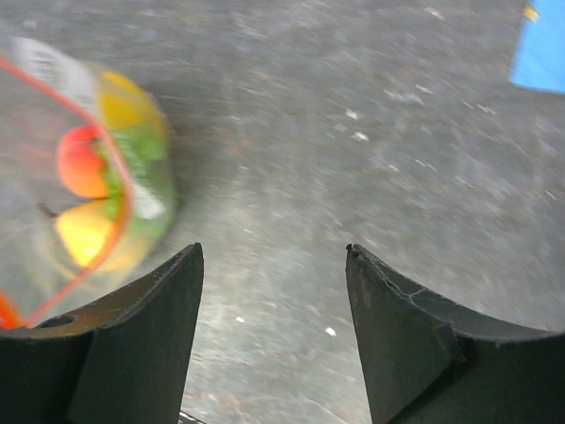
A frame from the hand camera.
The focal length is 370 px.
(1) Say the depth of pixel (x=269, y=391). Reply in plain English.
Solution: About 0.396 m.
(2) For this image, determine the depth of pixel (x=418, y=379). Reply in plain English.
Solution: About 0.075 m.
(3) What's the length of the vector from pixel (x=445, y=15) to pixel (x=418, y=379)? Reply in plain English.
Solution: Roughly 0.394 m.
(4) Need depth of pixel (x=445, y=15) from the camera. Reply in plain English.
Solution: Around 0.366 m.
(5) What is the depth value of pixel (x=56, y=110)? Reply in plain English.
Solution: It's about 0.460 m away.
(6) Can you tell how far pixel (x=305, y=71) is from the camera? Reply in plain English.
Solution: Looks like 0.394 m.
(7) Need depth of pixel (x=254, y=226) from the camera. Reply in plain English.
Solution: 0.403 m from the camera.
